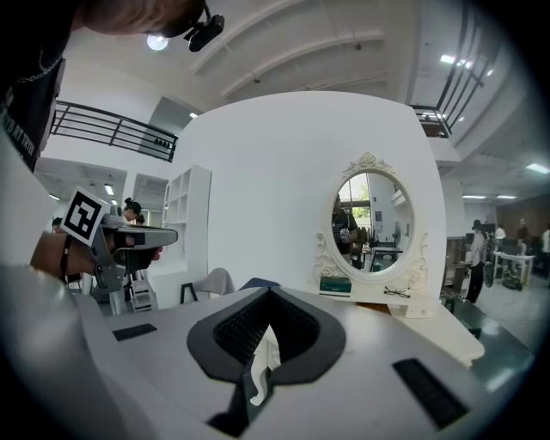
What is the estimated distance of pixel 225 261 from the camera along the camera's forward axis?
118.6 centimetres

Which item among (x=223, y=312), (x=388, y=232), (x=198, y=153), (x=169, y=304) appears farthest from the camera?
(x=198, y=153)

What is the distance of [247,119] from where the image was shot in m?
1.187

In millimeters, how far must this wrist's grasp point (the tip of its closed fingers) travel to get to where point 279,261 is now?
827

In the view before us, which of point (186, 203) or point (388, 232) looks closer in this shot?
point (388, 232)

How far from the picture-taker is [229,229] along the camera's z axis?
1176 millimetres

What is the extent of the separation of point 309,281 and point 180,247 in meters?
1.850

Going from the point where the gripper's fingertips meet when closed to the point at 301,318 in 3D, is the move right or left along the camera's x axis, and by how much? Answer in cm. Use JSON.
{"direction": "right", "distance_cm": 2.5}

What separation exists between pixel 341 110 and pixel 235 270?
1556 mm

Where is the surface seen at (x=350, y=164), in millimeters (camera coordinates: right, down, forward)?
(443, -331, 644)

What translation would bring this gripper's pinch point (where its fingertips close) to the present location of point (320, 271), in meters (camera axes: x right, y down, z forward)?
(0.292, 0.242, 0.610)

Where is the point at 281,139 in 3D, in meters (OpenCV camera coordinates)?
(0.069, -0.669, 0.947)

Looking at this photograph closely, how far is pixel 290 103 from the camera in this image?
92.8 centimetres

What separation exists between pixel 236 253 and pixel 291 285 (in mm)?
549

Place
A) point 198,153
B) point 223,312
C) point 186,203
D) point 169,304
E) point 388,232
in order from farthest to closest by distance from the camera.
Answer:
point 198,153, point 186,203, point 169,304, point 388,232, point 223,312

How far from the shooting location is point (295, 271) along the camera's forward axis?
836 mm

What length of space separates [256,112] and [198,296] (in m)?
2.054

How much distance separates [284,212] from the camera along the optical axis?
900 millimetres

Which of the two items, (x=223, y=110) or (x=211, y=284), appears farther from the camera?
(x=223, y=110)

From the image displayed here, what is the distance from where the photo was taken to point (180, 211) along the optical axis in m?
1.293

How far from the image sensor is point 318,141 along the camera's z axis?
2.608ft

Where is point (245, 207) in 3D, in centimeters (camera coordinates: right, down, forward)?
(-23.5, -12.6, 109.1)

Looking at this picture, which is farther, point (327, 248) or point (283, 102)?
point (283, 102)

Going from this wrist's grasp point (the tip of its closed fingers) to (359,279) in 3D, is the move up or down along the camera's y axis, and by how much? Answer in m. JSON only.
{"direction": "down", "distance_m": 0.263}

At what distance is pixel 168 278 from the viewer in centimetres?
95.6

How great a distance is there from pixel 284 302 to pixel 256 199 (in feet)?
3.245

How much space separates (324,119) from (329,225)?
0.776m
